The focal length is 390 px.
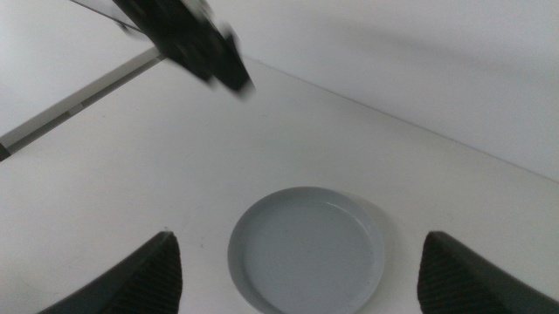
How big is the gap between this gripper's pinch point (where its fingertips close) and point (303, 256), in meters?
0.383

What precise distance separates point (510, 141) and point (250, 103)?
403 mm

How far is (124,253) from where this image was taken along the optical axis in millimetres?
513

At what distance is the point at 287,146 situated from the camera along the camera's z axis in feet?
2.019

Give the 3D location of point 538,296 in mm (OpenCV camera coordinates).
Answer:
(53, 29, 81)

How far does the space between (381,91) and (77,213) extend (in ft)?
1.617

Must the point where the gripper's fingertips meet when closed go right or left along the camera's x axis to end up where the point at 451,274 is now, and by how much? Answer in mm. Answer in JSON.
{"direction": "right", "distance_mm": 36}

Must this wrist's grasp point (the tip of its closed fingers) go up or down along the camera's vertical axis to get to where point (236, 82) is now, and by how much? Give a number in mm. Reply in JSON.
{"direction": "up", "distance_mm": 108}

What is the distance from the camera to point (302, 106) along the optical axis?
67.4 centimetres

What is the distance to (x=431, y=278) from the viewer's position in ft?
0.362

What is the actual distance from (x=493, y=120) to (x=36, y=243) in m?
0.643

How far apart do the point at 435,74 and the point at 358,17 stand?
0.138 metres

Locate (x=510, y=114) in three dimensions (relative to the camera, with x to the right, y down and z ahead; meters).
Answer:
(0.303, -0.055, 0.522)

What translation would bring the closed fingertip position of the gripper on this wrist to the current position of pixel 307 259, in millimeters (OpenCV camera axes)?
(28, 96, 369)

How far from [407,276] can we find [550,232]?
0.643ft

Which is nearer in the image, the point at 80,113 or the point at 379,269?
the point at 379,269

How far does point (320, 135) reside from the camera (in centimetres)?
62.6

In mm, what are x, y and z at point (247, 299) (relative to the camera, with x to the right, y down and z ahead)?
(-36, 163, 450)

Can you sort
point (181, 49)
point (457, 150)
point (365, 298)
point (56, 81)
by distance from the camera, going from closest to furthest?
point (181, 49)
point (365, 298)
point (457, 150)
point (56, 81)

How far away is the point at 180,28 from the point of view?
1.224ft

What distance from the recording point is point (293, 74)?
75.3cm

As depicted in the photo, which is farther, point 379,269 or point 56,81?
point 56,81

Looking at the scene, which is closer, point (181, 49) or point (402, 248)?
point (181, 49)

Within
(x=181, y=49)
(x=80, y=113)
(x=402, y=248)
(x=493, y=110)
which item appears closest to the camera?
(x=181, y=49)

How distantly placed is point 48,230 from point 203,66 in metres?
0.353

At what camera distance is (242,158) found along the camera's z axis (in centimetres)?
60.4

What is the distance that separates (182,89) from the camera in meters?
0.731
